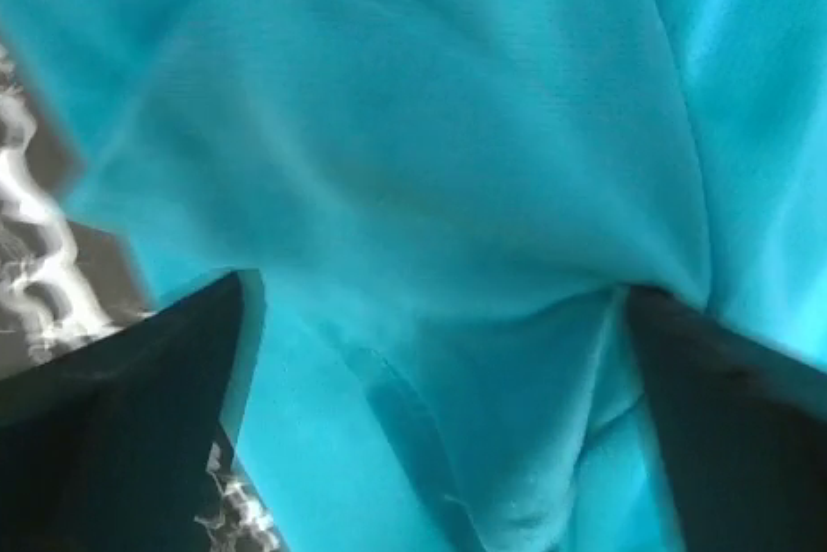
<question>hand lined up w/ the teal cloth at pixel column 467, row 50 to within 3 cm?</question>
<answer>nope</answer>
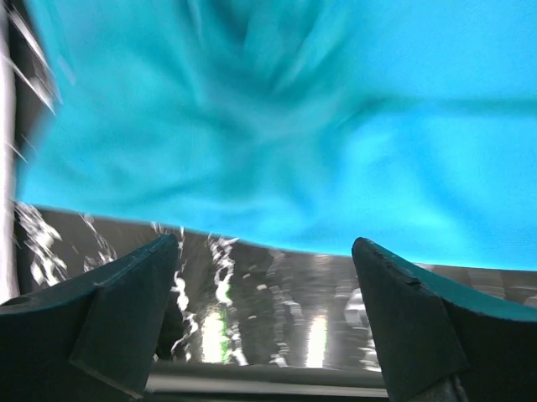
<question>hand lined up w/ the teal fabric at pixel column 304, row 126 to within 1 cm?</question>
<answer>nope</answer>
